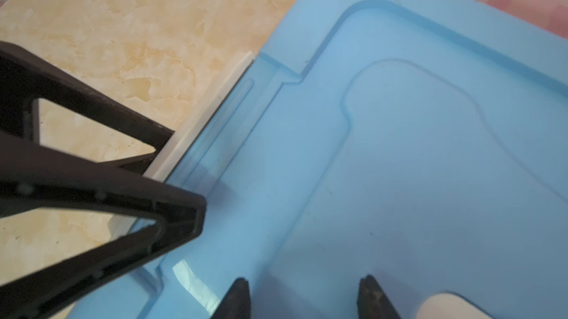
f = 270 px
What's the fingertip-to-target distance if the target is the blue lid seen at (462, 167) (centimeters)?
7.6 cm from the fingertips.
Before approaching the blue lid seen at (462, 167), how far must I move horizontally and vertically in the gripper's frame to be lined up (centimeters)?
Go 6.4 cm to the right and 3.0 cm up.
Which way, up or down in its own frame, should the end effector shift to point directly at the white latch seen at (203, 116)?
The gripper should go up.
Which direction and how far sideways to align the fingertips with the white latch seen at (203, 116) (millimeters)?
40 mm to the left, approximately.
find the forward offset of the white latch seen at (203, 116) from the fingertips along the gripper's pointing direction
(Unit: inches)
Close to 1.9 in.
